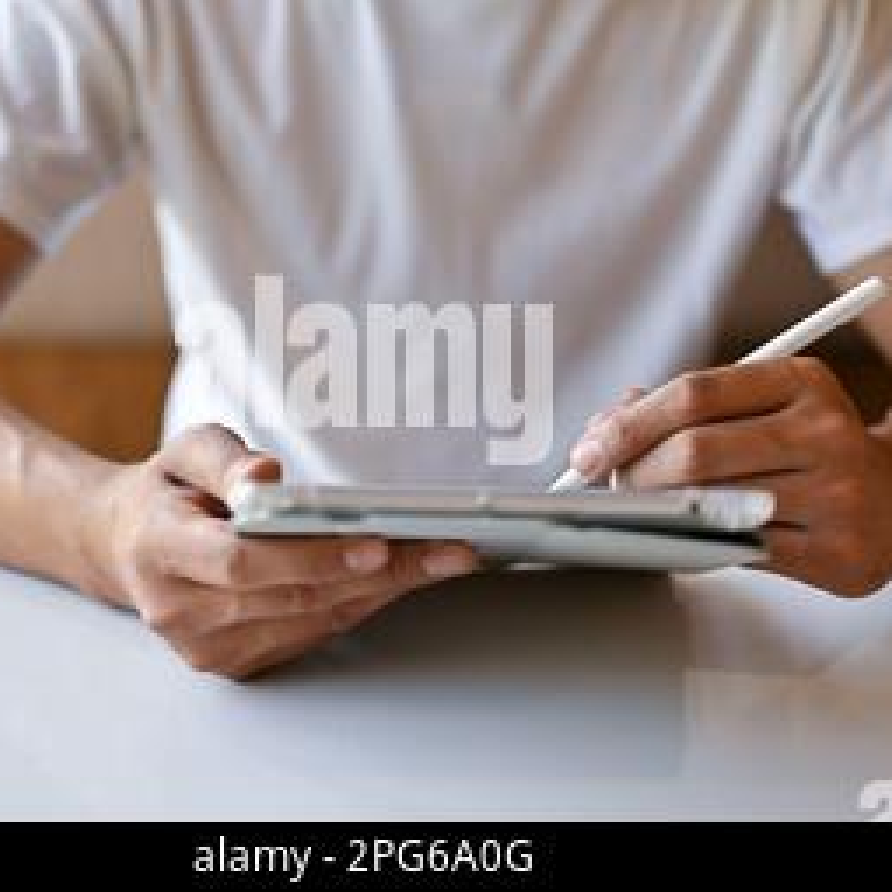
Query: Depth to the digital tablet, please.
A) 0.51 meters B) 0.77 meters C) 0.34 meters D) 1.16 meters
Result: D
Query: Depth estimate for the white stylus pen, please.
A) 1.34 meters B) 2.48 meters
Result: A
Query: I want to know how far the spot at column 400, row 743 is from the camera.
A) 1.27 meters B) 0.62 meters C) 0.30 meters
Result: A
